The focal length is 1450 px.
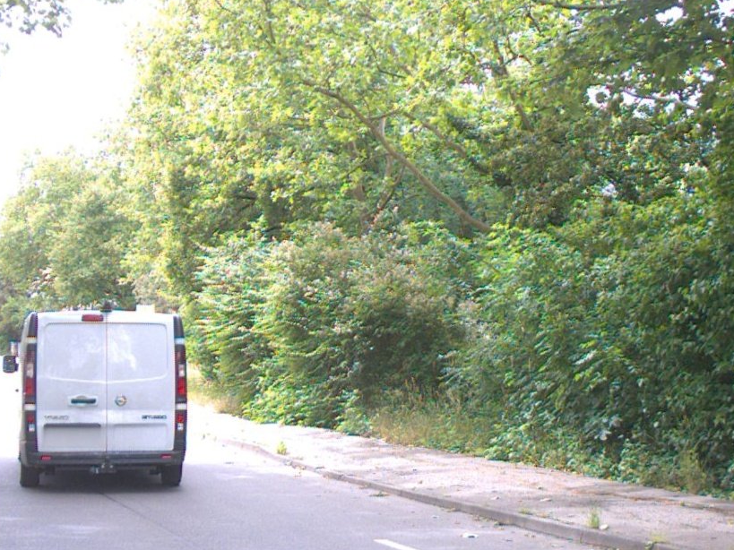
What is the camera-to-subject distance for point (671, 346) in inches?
601

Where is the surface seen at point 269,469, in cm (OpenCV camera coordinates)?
(-129, 244, 1890)

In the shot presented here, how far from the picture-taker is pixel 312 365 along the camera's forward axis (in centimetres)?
2681

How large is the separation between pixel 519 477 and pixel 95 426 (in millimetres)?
4723

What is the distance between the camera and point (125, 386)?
50.7 ft

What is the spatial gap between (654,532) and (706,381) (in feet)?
13.2

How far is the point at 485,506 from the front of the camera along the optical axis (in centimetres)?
1369

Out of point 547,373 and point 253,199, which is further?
point 253,199

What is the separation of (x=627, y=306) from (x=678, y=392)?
4.85 ft

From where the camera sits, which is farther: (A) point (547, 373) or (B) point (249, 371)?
(B) point (249, 371)

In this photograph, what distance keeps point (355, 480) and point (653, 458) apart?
11.9 feet

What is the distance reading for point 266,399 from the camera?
3028cm

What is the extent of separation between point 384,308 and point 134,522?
11.8 m

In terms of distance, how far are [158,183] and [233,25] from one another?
13870mm

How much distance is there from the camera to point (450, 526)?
1283cm

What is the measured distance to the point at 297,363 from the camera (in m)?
27.8

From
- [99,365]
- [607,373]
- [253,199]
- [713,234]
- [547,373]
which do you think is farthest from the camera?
[253,199]

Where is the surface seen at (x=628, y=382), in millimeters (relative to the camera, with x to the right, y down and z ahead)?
(2979, 1178, 16549)

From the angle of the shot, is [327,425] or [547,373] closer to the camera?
[547,373]

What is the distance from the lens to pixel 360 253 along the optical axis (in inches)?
1044

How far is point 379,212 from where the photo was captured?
101 ft

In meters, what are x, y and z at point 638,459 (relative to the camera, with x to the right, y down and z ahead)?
(2.91, 1.89, 15.56)

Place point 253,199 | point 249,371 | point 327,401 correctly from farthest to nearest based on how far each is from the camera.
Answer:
point 253,199 → point 249,371 → point 327,401
